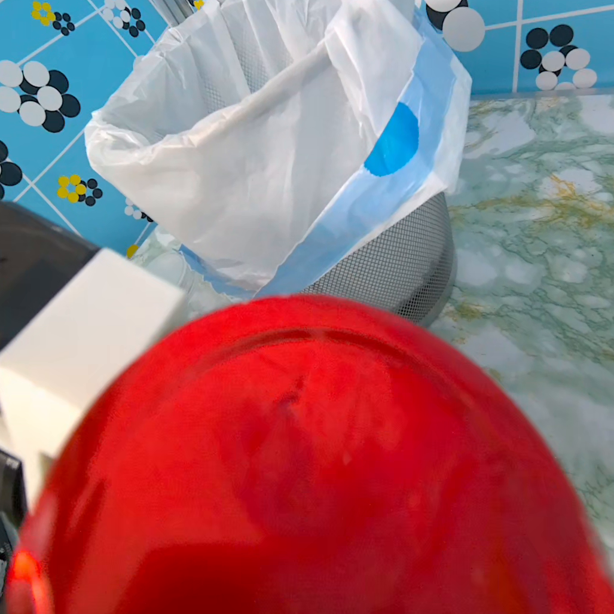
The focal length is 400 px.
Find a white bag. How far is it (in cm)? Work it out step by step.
Location: (233, 137)
Edges: (149, 214), (426, 22)
Size in the image = √((426 − 149)² + (214 − 22)²) = 337 px
Actual size ≈ 17.5 cm
Distance from the camera = focal length × actual size / size in the image = 400 × 17.5 / 337 = 20.8 cm
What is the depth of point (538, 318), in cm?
34.1
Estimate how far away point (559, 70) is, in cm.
49.7
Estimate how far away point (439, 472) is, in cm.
6.8
